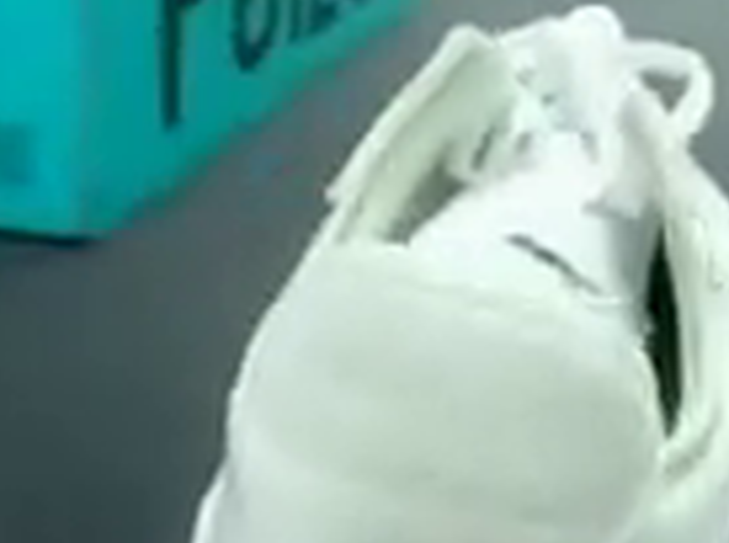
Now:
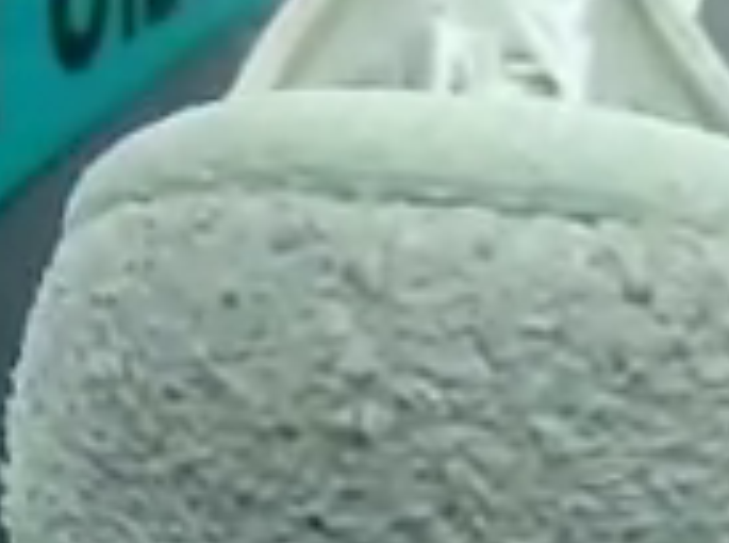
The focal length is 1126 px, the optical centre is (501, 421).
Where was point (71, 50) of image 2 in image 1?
[247, 53]
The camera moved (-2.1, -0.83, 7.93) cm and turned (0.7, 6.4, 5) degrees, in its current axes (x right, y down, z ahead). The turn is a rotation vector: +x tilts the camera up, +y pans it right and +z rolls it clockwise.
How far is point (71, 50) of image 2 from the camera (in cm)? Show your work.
In image 1: (247, 53)
Lens distortion: too large to triangulate
Estimated depth ≈ 34.7 cm
